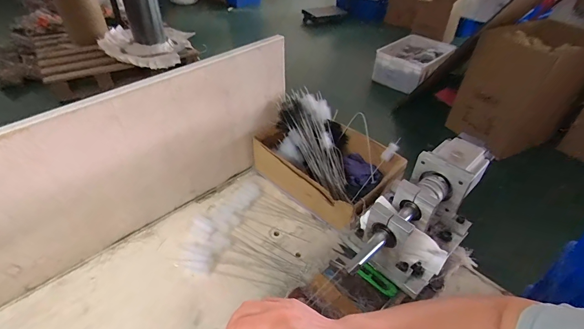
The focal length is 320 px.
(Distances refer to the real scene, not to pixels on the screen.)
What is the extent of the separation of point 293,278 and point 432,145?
2.354 meters

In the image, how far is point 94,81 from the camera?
7.951 ft

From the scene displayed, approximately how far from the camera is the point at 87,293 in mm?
530

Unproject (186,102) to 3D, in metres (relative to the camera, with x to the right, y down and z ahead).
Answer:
(-0.184, -0.108, 0.567)

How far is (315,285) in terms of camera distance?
495mm

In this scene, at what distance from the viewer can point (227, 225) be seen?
0.629m

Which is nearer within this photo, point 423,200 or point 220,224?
point 423,200

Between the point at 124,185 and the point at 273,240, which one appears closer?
the point at 124,185

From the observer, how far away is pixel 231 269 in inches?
22.38

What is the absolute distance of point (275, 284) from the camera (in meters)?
0.555

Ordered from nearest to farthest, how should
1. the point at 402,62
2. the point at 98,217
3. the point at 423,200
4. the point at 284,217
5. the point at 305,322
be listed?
the point at 305,322
the point at 423,200
the point at 98,217
the point at 284,217
the point at 402,62

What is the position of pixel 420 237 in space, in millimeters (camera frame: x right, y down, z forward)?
(192, 109, 486)

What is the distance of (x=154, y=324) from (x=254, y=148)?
0.377 m

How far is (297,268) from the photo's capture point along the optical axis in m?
0.575

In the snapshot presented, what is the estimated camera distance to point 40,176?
461 millimetres

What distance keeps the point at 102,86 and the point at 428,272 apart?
267.1 centimetres

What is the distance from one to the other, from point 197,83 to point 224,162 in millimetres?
208

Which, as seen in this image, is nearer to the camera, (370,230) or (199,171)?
(370,230)

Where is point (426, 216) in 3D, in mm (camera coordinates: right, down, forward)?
(198, 77, 478)

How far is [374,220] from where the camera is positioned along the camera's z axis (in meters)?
0.463

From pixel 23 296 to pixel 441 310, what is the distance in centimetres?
62.4

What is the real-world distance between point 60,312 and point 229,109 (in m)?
0.436

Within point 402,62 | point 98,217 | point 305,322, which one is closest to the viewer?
point 305,322
